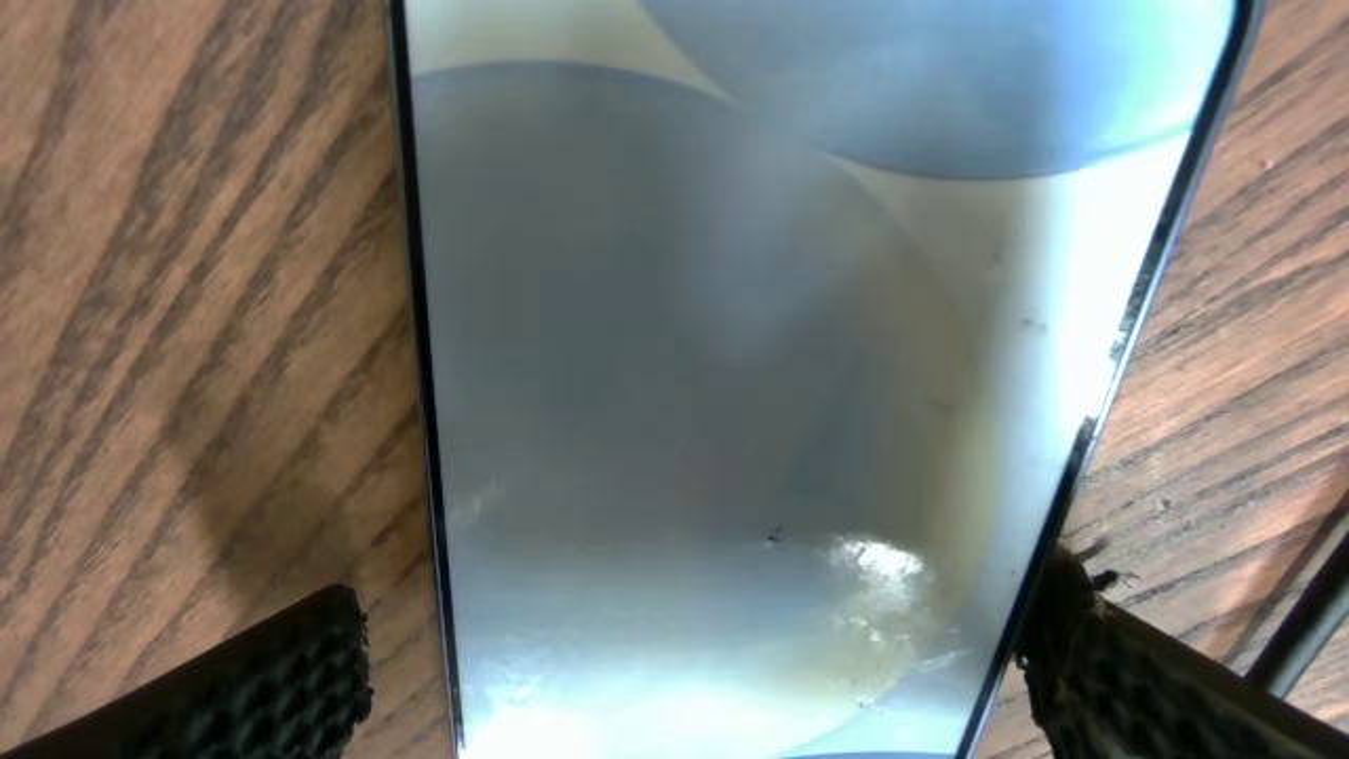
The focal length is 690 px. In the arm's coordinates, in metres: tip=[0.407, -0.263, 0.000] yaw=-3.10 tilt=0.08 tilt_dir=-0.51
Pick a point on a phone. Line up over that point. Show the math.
Phone: pixel (793, 218)
Where the gripper would land: (669, 623)
Error right in the picture: about 0.013 m
Error up in the picture: about 0.056 m
Picture right, in the arm's axes = (cos(yaw), sin(yaw)) = (cos(-3.10), sin(-3.10)) = (-0.999, -0.042)
Picture up, in the arm's axes = (-sin(yaw), cos(yaw)) = (0.042, -0.999)
Move = error right * picture right + error up * picture up = 0.013 * (-0.999, -0.042) + 0.056 * (0.042, -0.999) = (-0.011, -0.056) m
Goal = tip + move = (0.407, -0.263) + (-0.011, -0.056) = (0.396, -0.319) m
Length of the move = sqrt((-0.011)^2 + (-0.056)^2) = 0.057 m
Lined up to begin with (within 0.02 m)? 0.057 >= 0.02, so no
